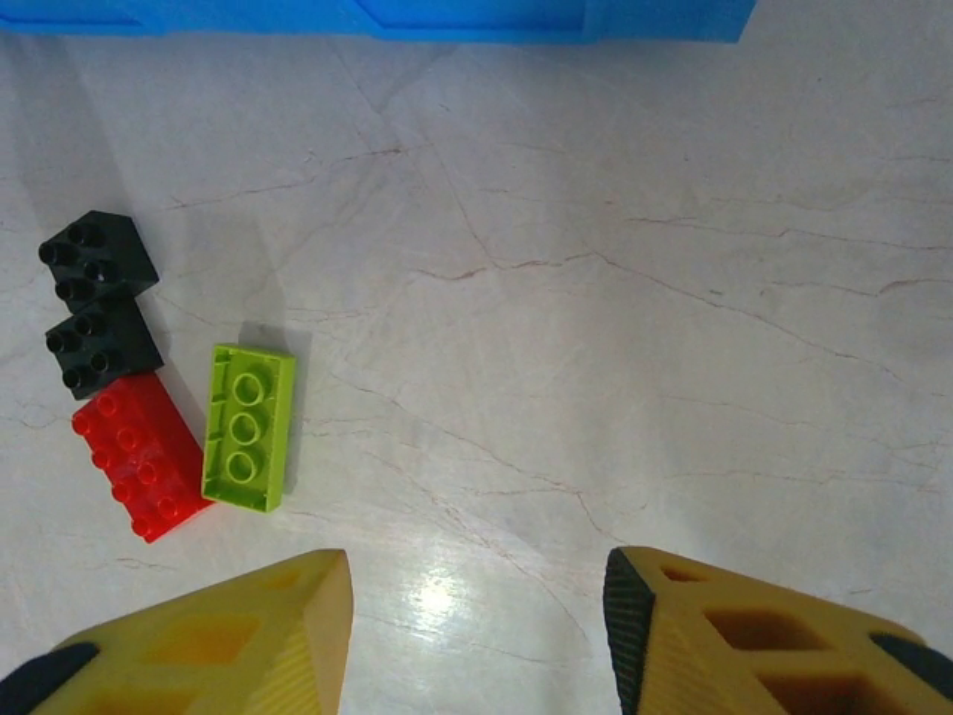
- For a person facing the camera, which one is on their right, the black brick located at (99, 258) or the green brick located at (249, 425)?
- the black brick
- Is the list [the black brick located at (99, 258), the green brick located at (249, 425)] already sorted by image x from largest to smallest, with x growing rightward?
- no
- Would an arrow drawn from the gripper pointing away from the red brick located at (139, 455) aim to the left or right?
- right
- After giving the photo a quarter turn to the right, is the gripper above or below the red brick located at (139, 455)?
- below
